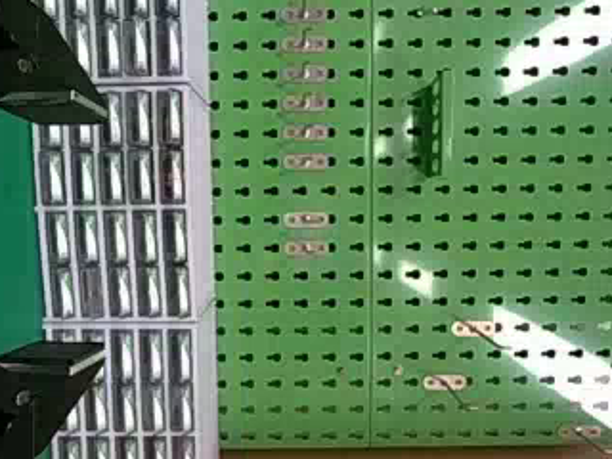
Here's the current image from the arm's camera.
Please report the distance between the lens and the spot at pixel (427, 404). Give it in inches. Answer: 29.9 in
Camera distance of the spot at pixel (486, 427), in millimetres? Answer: 765 mm
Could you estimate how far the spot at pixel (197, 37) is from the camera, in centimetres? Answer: 62.2 cm
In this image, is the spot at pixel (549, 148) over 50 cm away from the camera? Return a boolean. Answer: true
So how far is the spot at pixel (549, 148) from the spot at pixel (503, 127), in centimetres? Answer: 8.8 cm
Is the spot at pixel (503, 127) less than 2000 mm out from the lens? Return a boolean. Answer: true
